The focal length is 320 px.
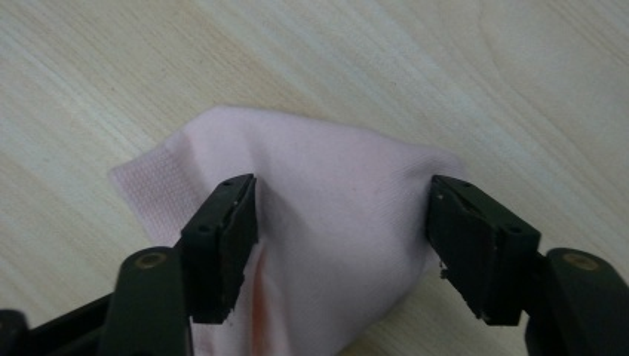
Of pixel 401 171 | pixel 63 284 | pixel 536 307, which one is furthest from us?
pixel 63 284

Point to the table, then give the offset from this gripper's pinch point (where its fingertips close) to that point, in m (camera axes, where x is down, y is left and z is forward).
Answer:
(521,89), offset (-0.037, -0.062, -0.002)

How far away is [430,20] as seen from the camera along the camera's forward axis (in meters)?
0.110

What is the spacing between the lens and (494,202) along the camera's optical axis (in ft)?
0.247

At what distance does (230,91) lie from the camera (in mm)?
110

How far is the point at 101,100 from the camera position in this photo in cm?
11.1

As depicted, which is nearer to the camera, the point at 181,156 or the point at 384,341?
the point at 181,156

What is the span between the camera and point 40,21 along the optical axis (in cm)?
11.0

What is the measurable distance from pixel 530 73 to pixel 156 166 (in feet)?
0.413

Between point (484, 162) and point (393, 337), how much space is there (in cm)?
6.9

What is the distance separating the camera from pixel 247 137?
92 mm

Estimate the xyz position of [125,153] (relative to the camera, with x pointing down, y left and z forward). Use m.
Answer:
(-0.008, 0.065, 0.111)

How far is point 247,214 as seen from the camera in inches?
3.23

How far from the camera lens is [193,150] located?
0.306ft

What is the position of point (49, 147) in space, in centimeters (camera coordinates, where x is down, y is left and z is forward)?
(-1.0, 9.2, 11.1)

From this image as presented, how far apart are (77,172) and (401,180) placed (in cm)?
10.9

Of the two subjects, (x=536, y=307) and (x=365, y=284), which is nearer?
(x=536, y=307)

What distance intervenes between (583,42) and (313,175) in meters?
0.105
